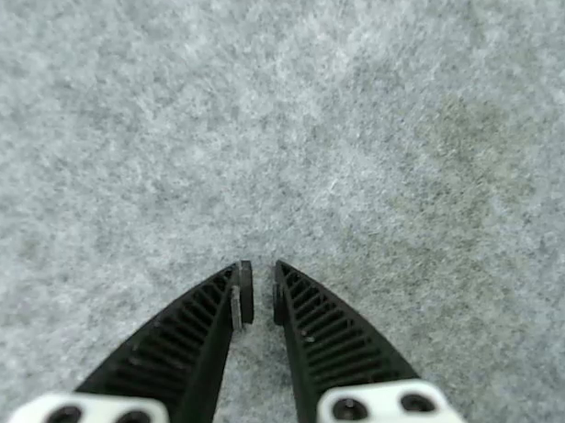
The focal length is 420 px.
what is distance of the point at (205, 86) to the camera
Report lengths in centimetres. 11.6 cm
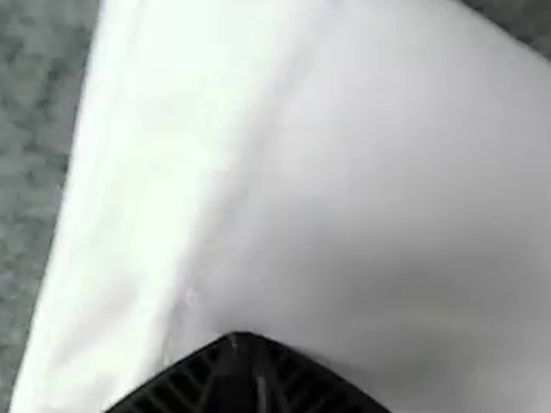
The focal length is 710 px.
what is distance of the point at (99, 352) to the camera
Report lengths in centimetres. 11.9 cm
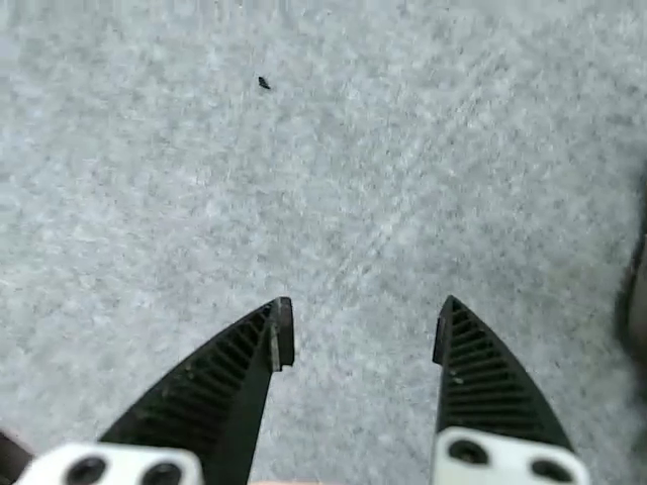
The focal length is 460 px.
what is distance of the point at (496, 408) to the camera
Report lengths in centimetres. 8.5 cm
